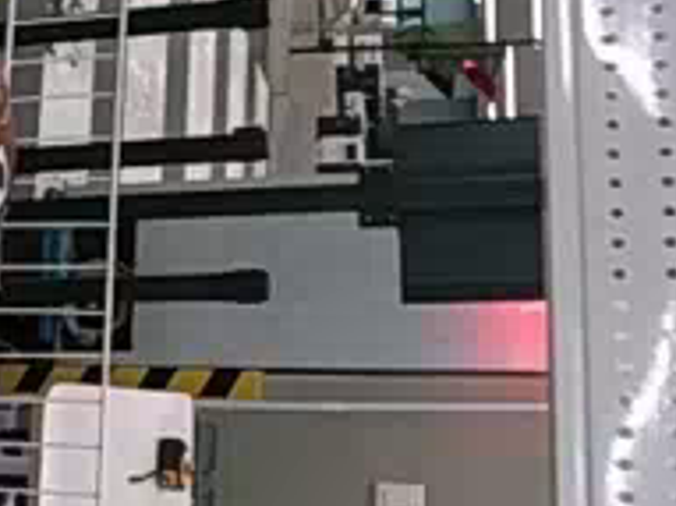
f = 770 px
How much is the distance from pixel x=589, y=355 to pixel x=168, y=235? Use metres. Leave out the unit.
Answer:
1.93
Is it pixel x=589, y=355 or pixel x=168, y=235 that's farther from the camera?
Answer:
pixel x=168, y=235
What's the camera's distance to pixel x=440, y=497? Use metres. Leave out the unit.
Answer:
2.02
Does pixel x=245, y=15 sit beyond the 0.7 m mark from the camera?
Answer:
yes
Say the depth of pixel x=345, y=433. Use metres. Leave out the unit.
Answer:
2.08
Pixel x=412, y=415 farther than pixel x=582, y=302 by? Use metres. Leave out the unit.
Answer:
1.65
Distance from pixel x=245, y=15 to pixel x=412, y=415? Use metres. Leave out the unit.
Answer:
1.10
